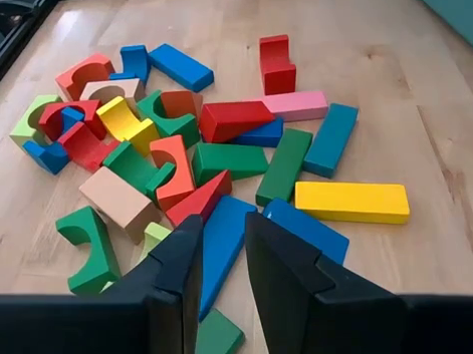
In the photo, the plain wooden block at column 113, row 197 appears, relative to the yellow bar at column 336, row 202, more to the left.
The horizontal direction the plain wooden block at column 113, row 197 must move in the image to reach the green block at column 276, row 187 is right.
